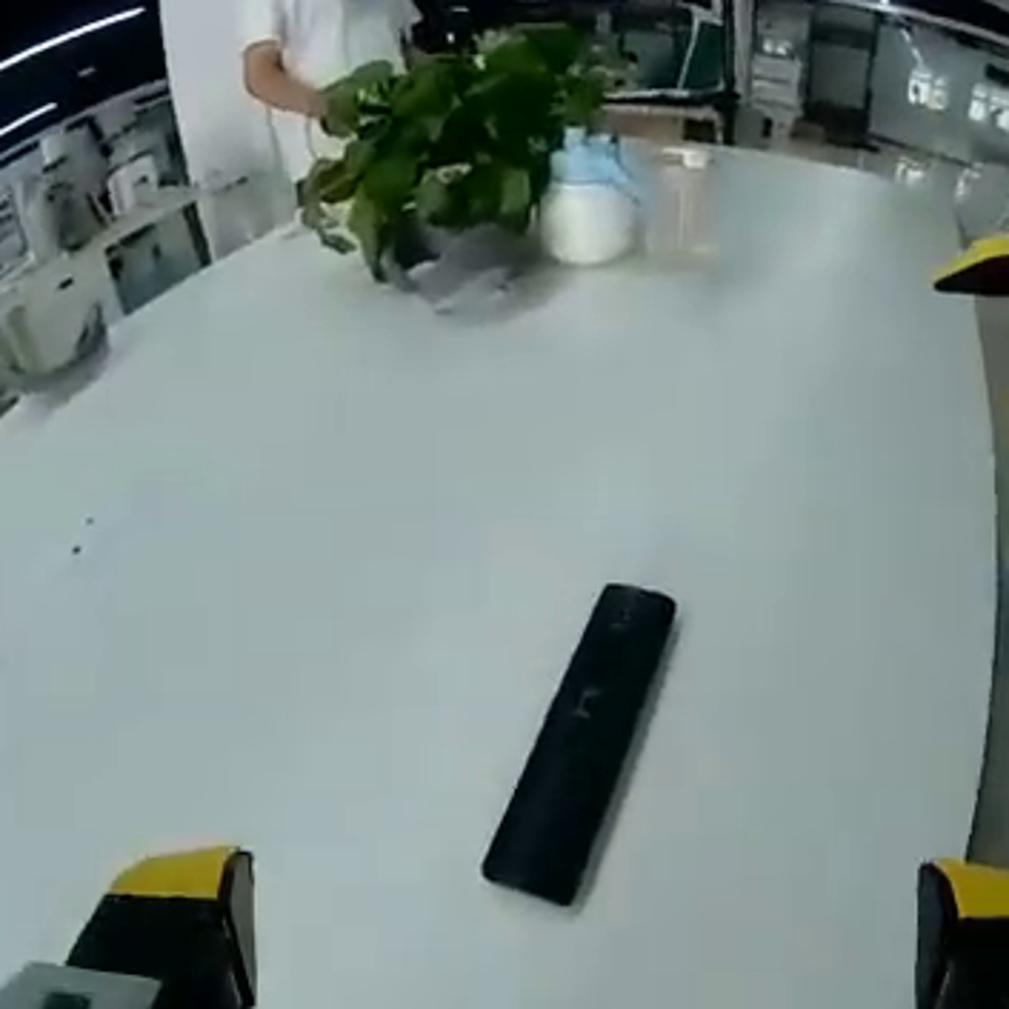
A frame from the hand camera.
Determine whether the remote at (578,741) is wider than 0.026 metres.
Yes.
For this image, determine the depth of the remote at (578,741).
0.235 metres or so.
